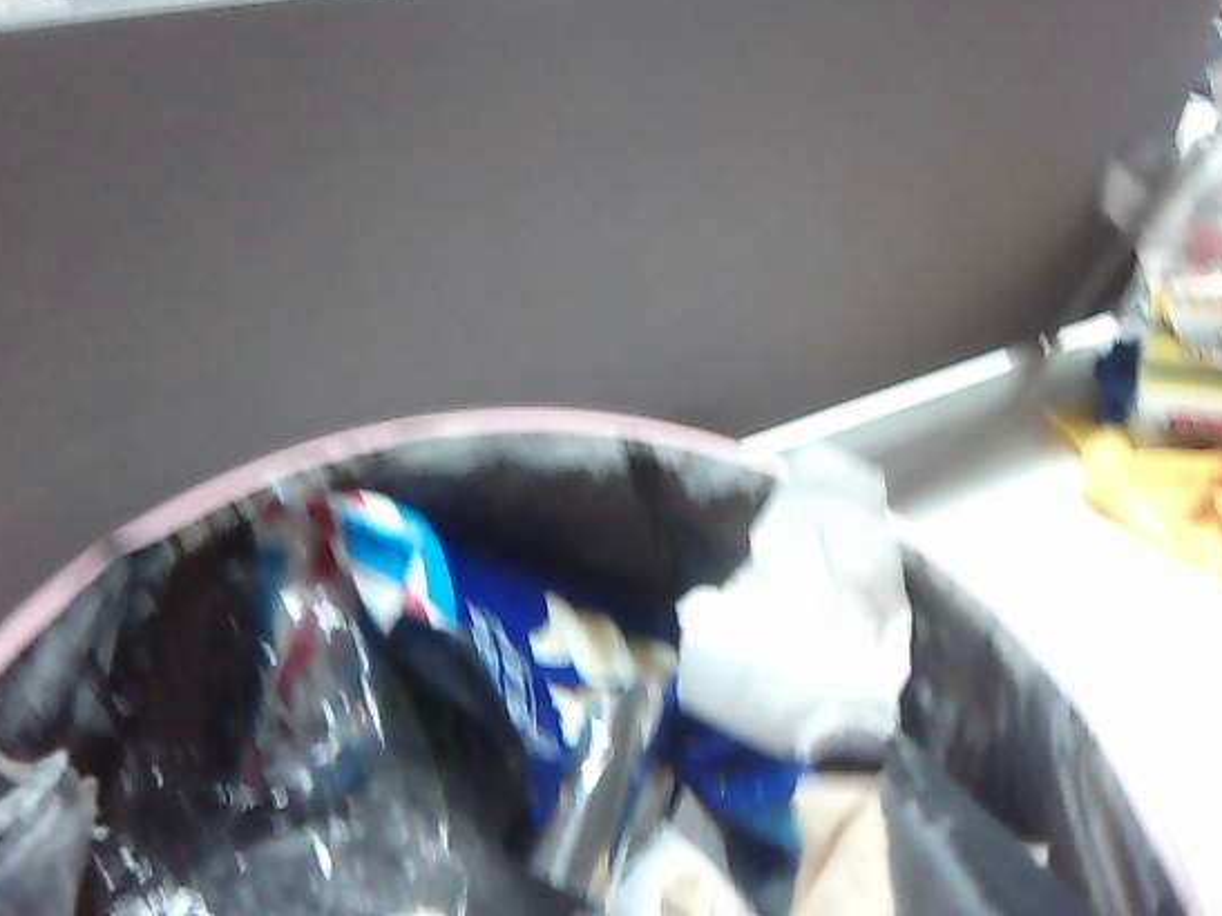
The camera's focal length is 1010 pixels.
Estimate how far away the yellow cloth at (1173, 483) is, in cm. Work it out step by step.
Real span ≈ 6.7 cm
Edge pixels: (1148, 539), (1189, 449)
Apparent span = √((1189 - 1148)² + (539 - 449)²) = 99 px
Distance = focal length · real span / apparent span = 1010 · 6.7 / 99 = 68.4 cm
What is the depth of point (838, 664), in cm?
23.0
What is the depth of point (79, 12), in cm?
38.3
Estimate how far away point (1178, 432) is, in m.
0.668
